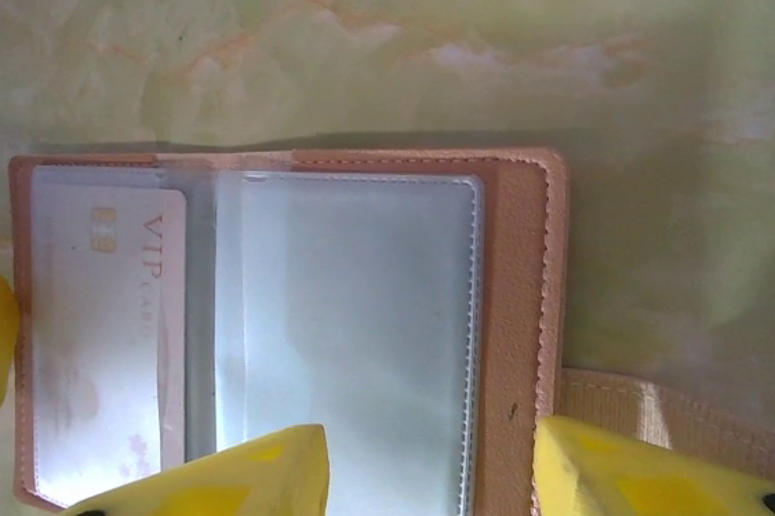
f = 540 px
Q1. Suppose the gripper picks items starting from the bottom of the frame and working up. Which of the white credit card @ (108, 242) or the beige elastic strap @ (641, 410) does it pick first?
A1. the beige elastic strap

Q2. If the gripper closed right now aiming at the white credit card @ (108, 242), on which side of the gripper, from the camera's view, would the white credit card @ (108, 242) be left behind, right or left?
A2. left

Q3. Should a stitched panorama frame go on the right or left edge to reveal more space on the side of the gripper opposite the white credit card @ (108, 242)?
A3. right

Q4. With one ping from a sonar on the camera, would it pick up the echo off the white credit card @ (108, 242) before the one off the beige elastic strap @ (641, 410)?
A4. no

